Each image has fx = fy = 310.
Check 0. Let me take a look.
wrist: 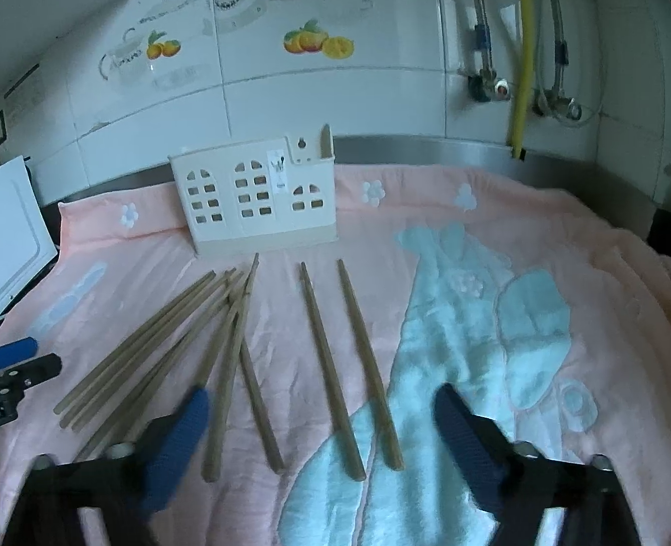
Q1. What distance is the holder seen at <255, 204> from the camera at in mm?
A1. 348

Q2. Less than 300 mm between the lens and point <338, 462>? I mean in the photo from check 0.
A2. yes

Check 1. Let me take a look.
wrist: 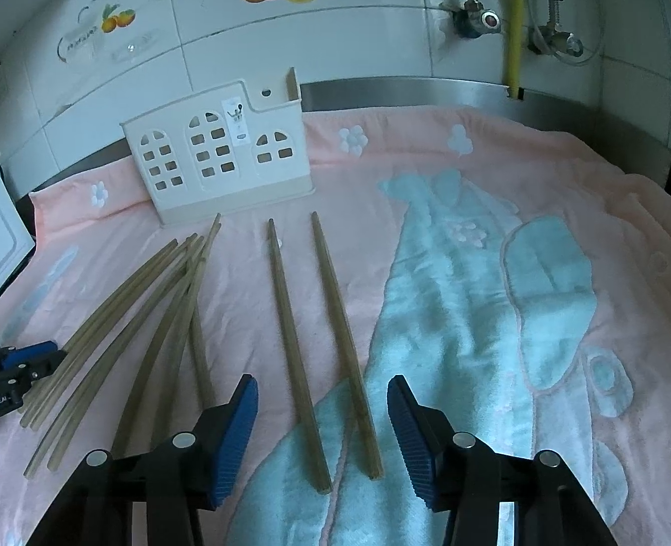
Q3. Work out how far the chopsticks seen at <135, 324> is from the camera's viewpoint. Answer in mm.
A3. 203

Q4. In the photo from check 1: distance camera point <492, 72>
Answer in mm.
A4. 333

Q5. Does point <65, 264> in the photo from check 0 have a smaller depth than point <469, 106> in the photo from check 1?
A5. no

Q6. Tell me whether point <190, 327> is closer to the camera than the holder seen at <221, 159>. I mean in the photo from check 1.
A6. yes

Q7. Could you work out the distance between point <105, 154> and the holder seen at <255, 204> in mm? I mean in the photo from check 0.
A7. 374

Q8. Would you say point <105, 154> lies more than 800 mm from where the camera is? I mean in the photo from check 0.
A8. no

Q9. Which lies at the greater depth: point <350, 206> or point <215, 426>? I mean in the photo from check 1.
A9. point <350, 206>

